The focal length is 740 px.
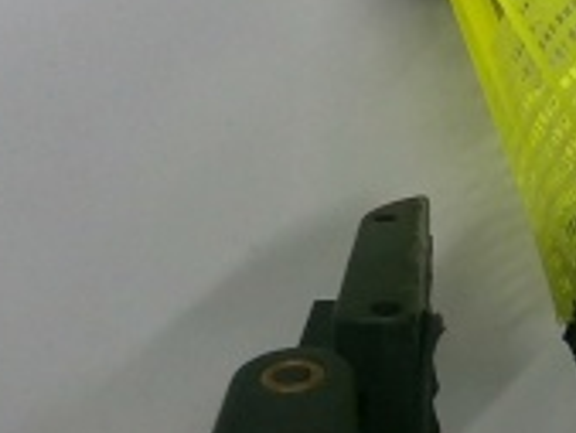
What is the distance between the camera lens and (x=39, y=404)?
0.120 meters

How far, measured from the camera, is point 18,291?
4.87 inches

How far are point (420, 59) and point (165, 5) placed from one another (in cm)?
4.3

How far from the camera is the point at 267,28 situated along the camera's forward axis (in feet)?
0.432

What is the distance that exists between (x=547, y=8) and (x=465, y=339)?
0.055 m

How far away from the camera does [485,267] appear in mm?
121

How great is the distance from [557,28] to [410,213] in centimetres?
3.0

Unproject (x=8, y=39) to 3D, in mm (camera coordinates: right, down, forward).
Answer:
(-43, -28, 133)

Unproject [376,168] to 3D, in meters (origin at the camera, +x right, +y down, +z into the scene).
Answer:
(0.015, -0.008, 0.126)

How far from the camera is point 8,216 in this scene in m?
0.126

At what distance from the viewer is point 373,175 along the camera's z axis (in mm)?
125

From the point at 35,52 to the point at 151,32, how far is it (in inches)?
0.71

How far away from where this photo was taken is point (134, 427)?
118mm

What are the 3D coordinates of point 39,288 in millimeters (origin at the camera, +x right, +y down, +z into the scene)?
(-37, 11, 124)

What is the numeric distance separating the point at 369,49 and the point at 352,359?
7.0 centimetres

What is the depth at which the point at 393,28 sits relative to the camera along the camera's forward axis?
131 millimetres

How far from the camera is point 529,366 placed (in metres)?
0.117
